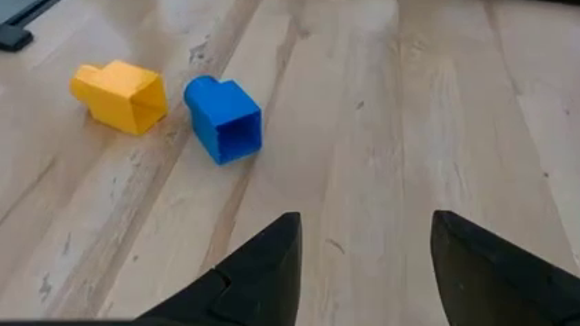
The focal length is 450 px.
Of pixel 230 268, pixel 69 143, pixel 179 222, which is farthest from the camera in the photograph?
pixel 69 143

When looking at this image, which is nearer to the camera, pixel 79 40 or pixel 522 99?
pixel 522 99

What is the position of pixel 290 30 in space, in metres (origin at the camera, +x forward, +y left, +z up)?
(0.408, -0.001, 0.121)

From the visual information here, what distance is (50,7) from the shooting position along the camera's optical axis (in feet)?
1.379

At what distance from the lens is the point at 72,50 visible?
1.210 ft

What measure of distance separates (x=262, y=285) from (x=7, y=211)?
0.233 metres

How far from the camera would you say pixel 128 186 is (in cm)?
26.5

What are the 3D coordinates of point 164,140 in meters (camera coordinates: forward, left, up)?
(0.294, 0.080, 0.014)

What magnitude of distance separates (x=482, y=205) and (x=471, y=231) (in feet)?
0.625

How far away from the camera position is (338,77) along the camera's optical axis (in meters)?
0.355

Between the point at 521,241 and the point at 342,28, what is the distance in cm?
25.8

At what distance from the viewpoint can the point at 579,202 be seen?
0.866 feet

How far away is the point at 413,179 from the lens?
0.275 meters

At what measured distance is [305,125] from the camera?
1.016 ft

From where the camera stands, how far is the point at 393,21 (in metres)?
0.432

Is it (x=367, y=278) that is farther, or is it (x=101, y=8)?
(x=101, y=8)

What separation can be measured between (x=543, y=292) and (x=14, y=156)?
298 millimetres

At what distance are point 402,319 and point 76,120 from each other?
0.241 meters

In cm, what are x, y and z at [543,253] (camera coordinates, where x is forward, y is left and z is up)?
(23.6, -14.0, -5.0)

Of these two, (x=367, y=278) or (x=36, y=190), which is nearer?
(x=367, y=278)

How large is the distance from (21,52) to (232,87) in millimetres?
197

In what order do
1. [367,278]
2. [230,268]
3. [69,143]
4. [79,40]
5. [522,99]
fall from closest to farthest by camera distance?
[230,268] → [367,278] → [69,143] → [522,99] → [79,40]

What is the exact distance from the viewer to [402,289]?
220mm
